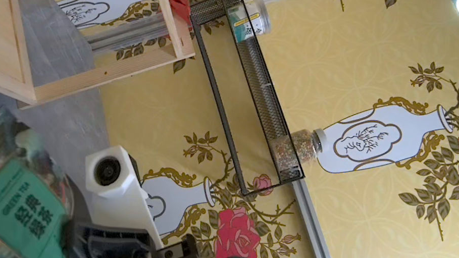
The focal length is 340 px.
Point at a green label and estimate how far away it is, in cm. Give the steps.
Pixel: (13, 204)
Opposite edges: (11, 249), (57, 198)
Span in the image = √((57 − 11)² + (249 − 198)²) = 69 px
Physical span ≈ 2.8 cm
Depth = focal length × physical span / span in the image = 340 × 2.8 / 69 = 13.8 cm
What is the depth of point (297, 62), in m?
0.881
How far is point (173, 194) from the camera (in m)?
0.814
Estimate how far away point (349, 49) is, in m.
0.881
